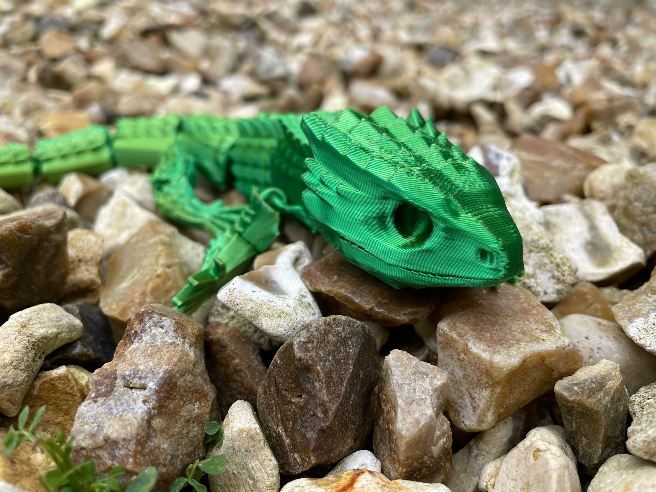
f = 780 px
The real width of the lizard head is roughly 2.8 cm.
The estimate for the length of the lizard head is 4.9 cm.
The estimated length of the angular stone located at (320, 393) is 2.9 cm.
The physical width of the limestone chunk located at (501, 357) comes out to 2.6 cm.
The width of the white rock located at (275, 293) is 1.7 cm.
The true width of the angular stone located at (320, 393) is 1.9 cm.
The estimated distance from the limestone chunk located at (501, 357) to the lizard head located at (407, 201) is 3.2 cm.
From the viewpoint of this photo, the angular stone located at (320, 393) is 13.1 cm away.
